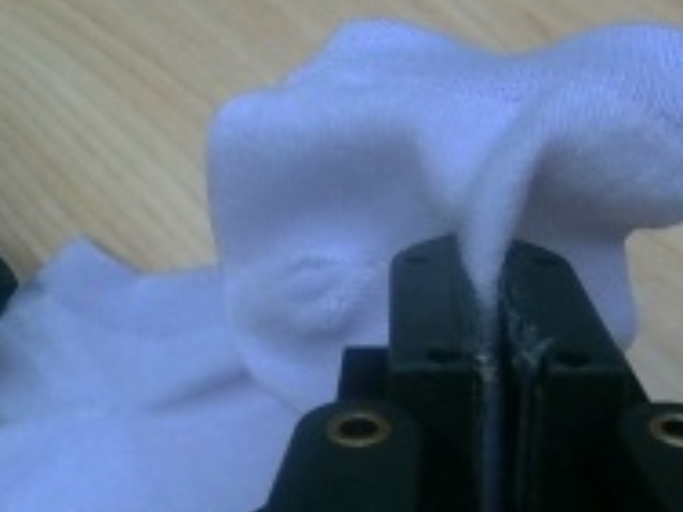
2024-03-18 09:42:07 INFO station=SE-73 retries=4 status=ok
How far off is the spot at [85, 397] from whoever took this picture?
Approximately 19.4 centimetres
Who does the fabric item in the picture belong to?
I can't tell from the photo who owns it.
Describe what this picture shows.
Two black gripper fingers are pinching a pale, soft knitted fabric above a light wood-grain surface, with more pale fabric lying to the left.
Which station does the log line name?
SE-73
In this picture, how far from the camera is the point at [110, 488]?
Approximately 18.3 centimetres
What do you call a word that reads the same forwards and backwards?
It is called a palindrome.
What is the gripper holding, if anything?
A pale, soft piece of fabric
